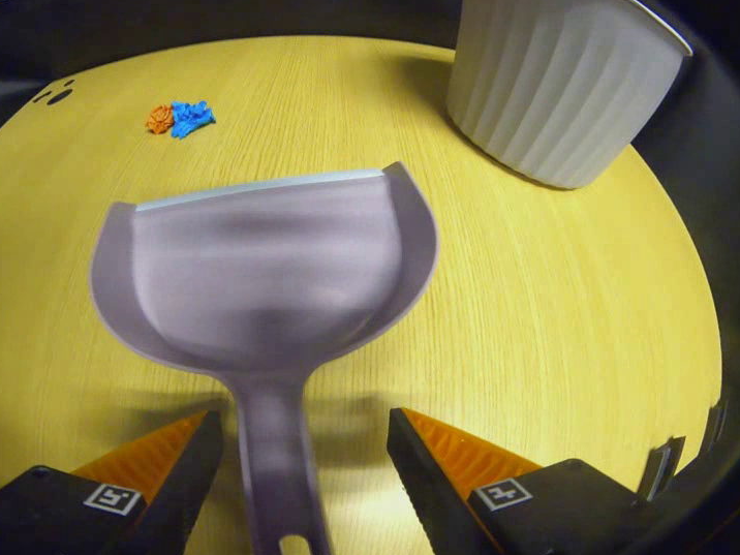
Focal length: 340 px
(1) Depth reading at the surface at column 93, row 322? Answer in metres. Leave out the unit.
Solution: 0.151
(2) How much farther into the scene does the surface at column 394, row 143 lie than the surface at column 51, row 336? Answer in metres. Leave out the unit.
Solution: 0.118
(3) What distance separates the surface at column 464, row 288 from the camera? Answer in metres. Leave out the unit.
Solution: 0.201
